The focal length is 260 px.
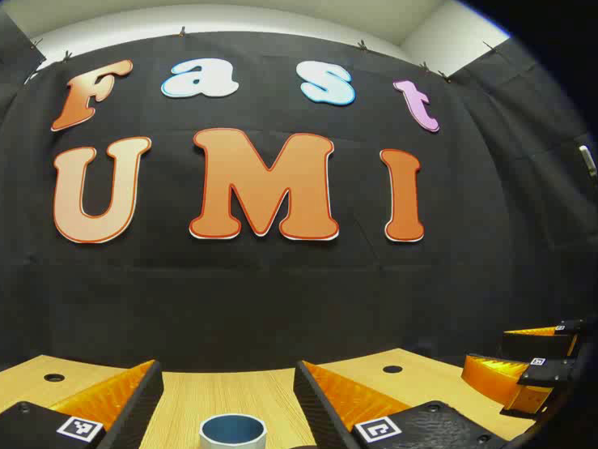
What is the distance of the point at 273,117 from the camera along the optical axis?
0.721 meters

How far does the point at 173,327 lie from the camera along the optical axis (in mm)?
550

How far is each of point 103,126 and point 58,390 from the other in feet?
2.725

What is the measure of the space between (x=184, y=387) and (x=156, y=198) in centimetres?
54.6

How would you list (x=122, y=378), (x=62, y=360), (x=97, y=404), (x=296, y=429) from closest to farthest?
(x=97, y=404), (x=122, y=378), (x=296, y=429), (x=62, y=360)

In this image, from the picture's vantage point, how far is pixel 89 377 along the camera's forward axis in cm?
36.2

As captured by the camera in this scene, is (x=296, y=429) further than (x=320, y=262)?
No

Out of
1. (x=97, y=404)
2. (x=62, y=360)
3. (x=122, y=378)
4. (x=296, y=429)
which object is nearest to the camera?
(x=97, y=404)

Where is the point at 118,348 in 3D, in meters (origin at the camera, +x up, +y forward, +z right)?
(-0.375, 0.490, -0.464)

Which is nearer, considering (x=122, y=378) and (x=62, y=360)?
(x=122, y=378)

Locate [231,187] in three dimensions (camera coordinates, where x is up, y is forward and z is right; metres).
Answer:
(0.110, 0.647, -0.171)

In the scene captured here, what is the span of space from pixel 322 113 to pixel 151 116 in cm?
52.1

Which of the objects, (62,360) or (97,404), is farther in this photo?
(62,360)

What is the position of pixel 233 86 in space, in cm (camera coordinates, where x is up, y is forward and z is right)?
(51.2, 71.1, -17.1)

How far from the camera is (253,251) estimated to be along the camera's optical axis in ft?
2.103

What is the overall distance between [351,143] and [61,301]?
3.315 ft

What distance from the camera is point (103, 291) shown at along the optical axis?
0.505m

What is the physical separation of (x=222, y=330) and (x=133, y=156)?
59.2cm

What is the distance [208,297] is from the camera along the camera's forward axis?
0.590 metres

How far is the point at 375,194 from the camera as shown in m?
0.764

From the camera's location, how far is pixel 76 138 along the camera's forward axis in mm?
533

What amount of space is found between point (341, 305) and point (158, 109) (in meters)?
0.841

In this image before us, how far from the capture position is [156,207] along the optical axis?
58.2cm
